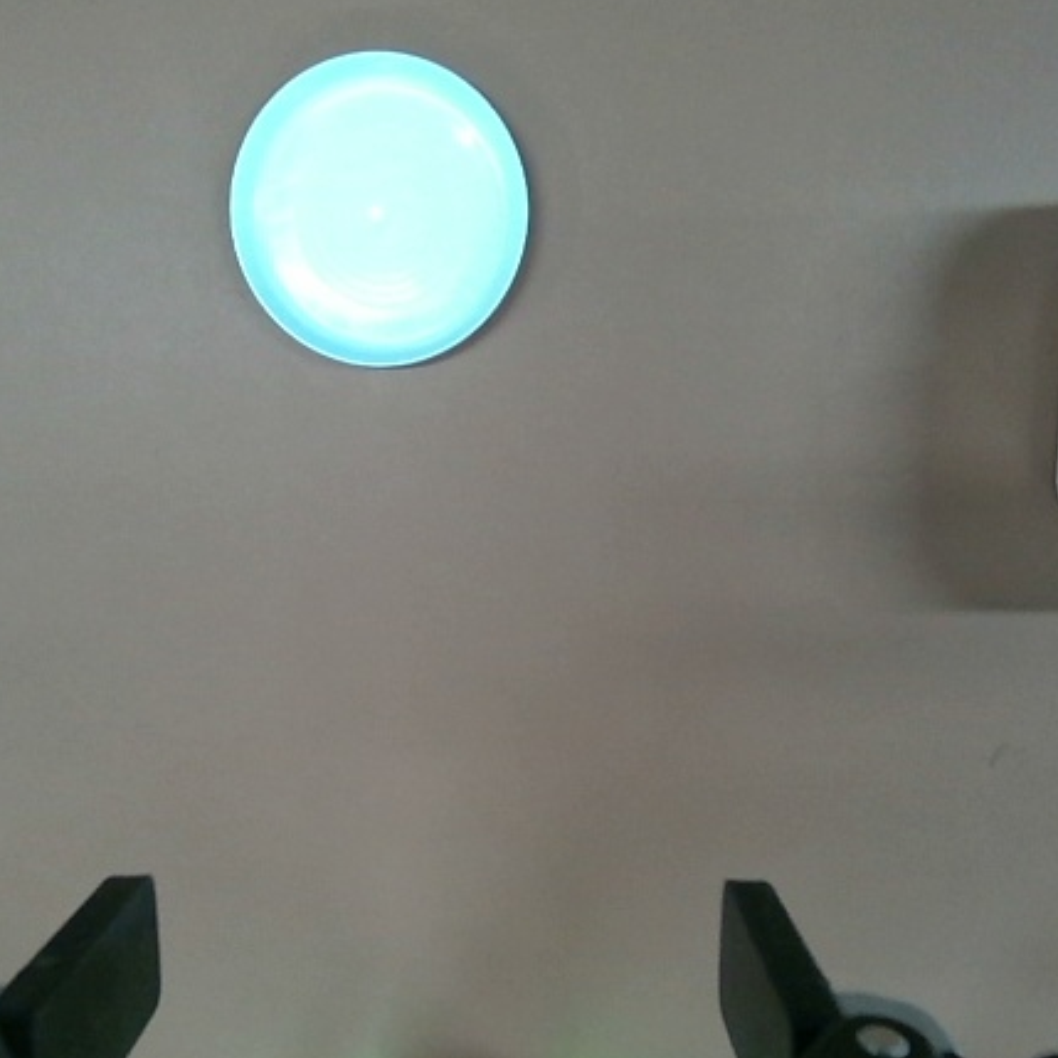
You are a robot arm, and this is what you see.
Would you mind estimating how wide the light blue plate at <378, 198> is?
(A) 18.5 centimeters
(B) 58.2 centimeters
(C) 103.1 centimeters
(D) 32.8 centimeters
A
